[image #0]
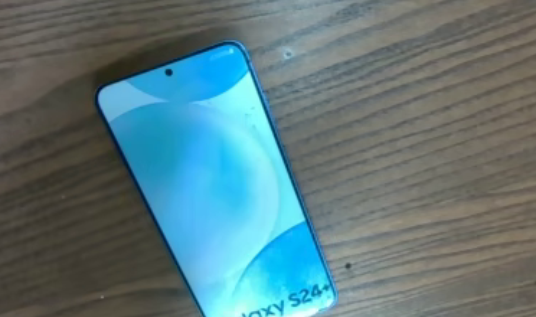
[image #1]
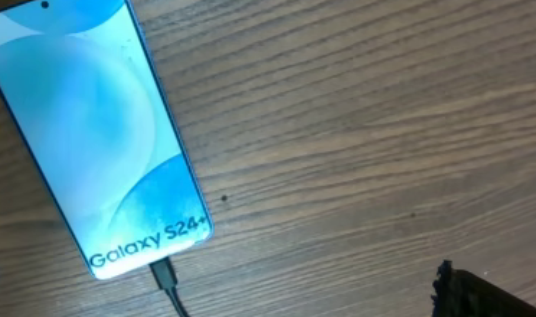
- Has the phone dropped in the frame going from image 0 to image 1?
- No.
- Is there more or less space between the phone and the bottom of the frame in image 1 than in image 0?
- More.
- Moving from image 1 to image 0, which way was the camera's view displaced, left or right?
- Left.
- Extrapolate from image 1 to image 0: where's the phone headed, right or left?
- Right.
